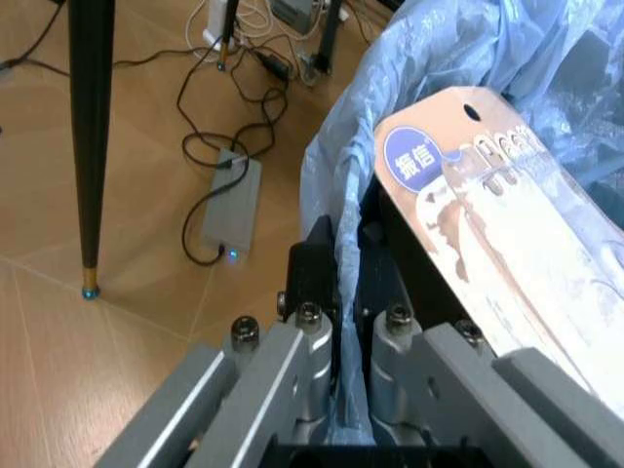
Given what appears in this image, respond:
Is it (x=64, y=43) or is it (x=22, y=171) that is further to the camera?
(x=64, y=43)

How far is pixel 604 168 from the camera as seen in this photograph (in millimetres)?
155

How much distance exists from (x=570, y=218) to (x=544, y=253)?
2.3cm

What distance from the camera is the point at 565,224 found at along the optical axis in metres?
0.121

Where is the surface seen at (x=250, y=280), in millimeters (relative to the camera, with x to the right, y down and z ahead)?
(-159, 85, 851)

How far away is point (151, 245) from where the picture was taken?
792 mm

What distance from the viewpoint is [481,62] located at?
13.9 centimetres

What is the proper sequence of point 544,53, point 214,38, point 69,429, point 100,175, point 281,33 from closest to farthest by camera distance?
point 544,53
point 100,175
point 69,429
point 214,38
point 281,33

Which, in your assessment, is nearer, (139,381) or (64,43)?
(139,381)

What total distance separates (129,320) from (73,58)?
1.500ft

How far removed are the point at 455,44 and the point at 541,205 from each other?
6.0cm

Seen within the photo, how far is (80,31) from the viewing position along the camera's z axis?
360mm

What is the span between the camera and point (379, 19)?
180.7cm

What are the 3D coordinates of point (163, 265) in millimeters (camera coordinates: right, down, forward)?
(-362, 51, 782)

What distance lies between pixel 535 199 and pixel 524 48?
0.055 meters

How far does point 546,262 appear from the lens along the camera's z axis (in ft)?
0.370

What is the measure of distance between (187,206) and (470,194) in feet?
2.825

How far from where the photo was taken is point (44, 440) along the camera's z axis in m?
0.573

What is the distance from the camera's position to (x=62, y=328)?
0.651 meters

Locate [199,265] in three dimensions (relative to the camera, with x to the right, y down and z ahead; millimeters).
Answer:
(-284, 54, 816)

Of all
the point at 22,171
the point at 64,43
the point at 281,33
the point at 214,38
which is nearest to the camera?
the point at 22,171

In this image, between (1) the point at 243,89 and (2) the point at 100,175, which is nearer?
(2) the point at 100,175

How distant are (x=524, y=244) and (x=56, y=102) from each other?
1105mm
